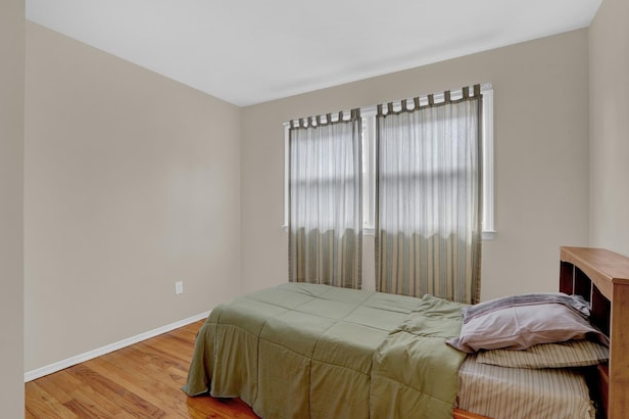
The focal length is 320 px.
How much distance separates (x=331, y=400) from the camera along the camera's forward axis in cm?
158

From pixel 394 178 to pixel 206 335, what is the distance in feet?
6.62

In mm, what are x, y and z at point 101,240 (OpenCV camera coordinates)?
(-1770, 258, 2604)

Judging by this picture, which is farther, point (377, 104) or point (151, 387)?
point (377, 104)

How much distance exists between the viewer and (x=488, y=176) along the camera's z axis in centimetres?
259

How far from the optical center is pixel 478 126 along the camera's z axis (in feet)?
8.35

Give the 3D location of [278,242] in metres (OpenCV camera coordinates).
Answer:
(-0.42, 0.39, 3.67)

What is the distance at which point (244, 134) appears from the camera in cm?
395

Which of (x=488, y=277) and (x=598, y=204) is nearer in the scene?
(x=598, y=204)

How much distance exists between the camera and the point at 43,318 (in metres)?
2.27

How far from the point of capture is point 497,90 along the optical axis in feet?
8.30

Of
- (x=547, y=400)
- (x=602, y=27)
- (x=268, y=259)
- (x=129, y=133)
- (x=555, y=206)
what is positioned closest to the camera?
(x=547, y=400)

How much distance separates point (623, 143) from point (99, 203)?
3535 mm

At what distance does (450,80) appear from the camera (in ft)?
8.86

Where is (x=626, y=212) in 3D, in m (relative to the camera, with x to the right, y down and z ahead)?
(1.61, 0.01, 1.64)

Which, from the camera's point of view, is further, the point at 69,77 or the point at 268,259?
the point at 268,259

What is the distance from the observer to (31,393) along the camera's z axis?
2046mm

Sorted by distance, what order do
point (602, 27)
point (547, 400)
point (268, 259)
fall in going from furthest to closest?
1. point (268, 259)
2. point (602, 27)
3. point (547, 400)

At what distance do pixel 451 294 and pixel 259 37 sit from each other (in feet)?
8.39

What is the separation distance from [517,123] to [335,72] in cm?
160

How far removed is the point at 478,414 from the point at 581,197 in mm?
1857

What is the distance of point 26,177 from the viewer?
2.17 m

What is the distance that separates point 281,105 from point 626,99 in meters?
2.91
